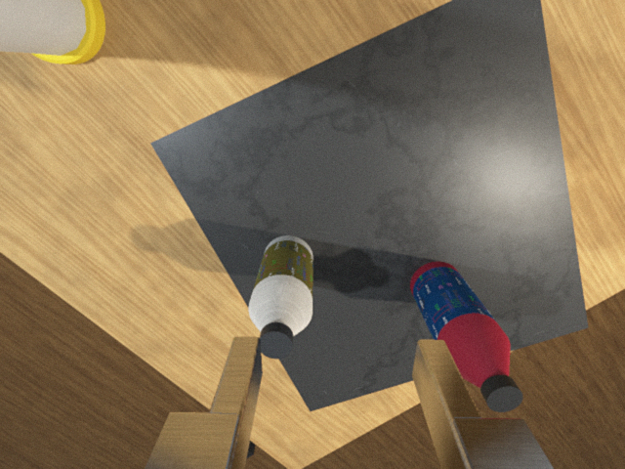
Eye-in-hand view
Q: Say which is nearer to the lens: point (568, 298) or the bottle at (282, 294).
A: bottle at (282, 294)
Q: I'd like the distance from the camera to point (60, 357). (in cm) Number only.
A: 165.1
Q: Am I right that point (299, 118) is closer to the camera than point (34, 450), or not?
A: yes
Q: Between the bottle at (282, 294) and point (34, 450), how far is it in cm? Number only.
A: 243.9
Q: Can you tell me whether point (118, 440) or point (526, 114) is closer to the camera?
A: point (526, 114)
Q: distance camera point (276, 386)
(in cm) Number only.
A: 54.8
